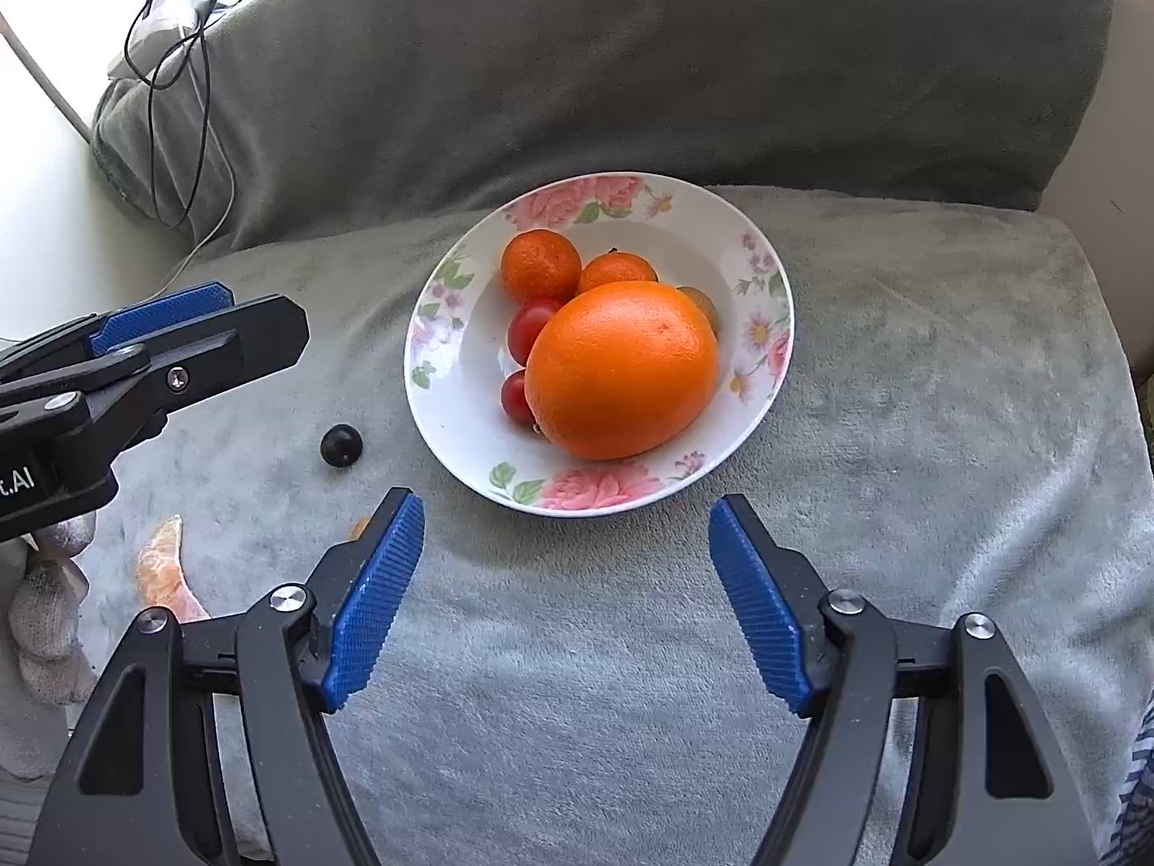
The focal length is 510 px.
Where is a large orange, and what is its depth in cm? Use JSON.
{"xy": [624, 364], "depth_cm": 16.6}
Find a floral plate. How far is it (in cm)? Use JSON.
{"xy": [688, 231], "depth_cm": 23.9}
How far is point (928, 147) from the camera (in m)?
0.21
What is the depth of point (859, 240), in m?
0.23
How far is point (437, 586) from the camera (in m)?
0.21
